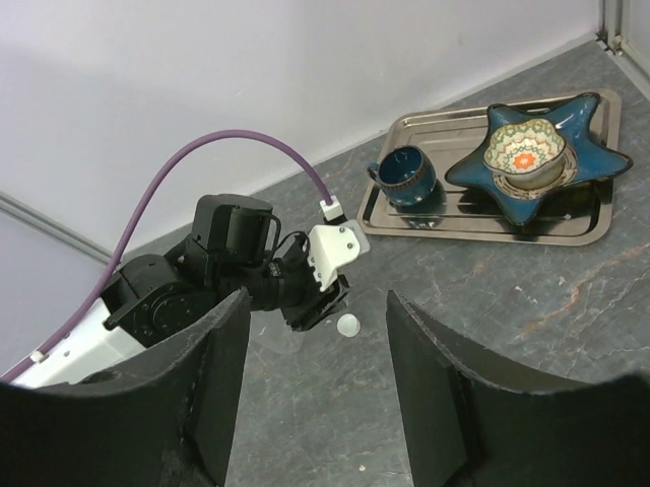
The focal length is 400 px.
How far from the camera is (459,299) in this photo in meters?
0.516

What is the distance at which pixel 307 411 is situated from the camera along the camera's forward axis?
54.5 cm

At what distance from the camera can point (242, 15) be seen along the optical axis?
607mm

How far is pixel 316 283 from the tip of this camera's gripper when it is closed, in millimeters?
278

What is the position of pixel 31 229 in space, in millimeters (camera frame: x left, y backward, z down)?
(686, -925, -34)

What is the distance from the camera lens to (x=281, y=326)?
0.645 meters

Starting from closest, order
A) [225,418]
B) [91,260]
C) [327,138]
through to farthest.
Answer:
[225,418]
[327,138]
[91,260]

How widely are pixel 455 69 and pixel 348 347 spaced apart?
510 mm

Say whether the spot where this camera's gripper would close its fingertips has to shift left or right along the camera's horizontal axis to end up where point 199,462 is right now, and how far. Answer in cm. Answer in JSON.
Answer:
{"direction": "left", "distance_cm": 2.6}

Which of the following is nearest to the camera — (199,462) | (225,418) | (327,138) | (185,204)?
(199,462)

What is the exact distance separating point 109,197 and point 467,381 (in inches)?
38.93

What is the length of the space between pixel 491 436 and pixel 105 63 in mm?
786

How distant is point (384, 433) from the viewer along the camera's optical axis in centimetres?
47.9

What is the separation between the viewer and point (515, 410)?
5.1 cm

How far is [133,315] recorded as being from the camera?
0.316 meters

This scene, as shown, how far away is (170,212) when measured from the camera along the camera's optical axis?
3.118 ft

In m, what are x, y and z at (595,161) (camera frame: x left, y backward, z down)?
(-0.333, -0.481, -0.101)

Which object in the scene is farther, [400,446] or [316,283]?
[400,446]

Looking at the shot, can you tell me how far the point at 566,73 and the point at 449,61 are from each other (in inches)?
7.15

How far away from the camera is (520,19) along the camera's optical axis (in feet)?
2.062

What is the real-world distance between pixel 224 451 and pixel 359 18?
659mm

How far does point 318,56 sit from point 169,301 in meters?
0.509

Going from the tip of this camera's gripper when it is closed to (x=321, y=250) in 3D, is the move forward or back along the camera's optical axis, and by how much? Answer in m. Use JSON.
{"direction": "forward", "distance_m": 0.256}

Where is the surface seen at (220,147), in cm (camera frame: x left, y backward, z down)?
(20.8, -80.5, -19.6)

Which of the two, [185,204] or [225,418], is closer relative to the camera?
[225,418]

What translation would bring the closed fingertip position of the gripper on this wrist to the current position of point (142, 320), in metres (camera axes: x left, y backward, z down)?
(0.144, -0.171, 0.041)

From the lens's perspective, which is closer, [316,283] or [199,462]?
[199,462]
